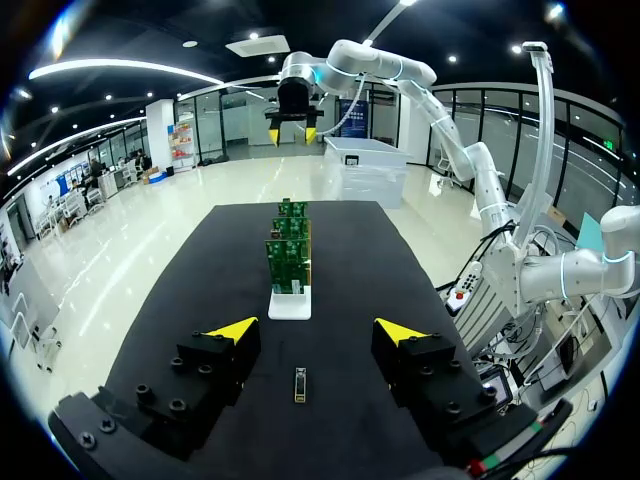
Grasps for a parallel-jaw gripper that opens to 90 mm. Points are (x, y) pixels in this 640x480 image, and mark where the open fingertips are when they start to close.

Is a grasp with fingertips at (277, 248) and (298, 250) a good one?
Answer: No

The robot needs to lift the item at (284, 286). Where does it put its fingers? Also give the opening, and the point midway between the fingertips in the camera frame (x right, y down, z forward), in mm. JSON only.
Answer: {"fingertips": [[263, 251], [312, 250]], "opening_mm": 79, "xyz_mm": [-55, 12, 329]}

